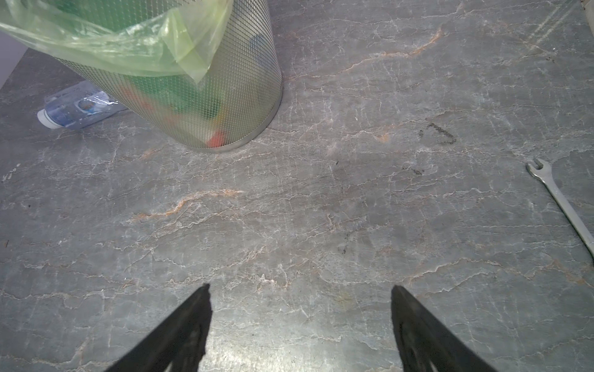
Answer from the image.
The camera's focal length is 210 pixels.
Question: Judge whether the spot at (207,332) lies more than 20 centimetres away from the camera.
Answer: no

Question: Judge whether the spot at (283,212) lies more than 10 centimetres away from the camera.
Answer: yes

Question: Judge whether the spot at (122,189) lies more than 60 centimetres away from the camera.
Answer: no

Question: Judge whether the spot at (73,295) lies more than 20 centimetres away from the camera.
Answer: yes

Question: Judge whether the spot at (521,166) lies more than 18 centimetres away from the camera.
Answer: yes

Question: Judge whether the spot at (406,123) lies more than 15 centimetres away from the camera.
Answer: yes

